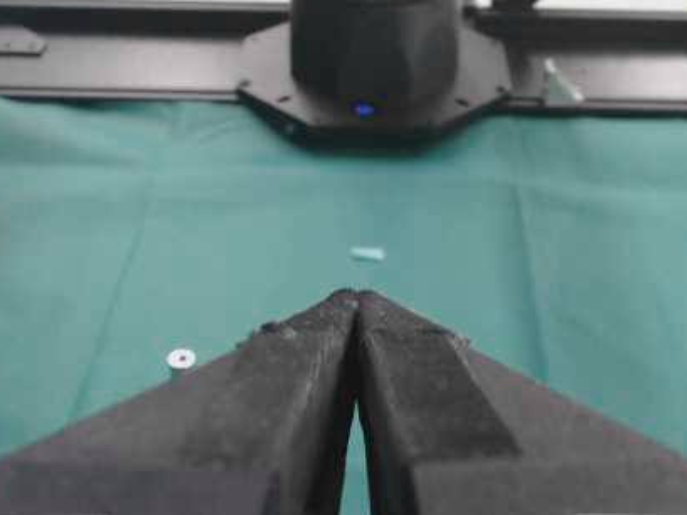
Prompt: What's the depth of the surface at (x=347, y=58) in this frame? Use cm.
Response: 73.8 cm

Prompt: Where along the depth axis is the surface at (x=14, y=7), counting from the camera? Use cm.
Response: 88.3 cm

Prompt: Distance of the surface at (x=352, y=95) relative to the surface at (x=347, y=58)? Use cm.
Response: 2.6 cm

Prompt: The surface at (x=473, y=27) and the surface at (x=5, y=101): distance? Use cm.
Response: 37.0 cm

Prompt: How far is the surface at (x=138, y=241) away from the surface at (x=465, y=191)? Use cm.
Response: 20.7 cm

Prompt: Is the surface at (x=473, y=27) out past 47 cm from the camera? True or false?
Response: True

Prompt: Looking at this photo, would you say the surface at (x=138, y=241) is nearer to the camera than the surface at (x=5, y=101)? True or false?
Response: True

